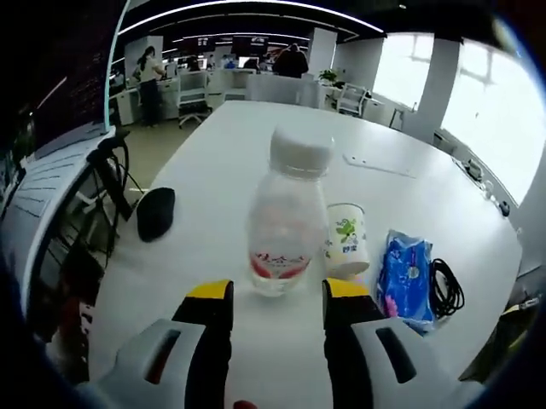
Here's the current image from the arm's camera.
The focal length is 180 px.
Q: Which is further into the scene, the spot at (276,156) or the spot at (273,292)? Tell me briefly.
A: The spot at (273,292), I'd say.
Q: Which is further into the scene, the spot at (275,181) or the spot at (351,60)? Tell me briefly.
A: The spot at (351,60), I'd say.
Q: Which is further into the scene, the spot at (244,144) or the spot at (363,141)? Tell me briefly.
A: The spot at (363,141), I'd say.
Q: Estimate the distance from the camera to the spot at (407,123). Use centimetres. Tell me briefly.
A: Estimated at 114.8cm.
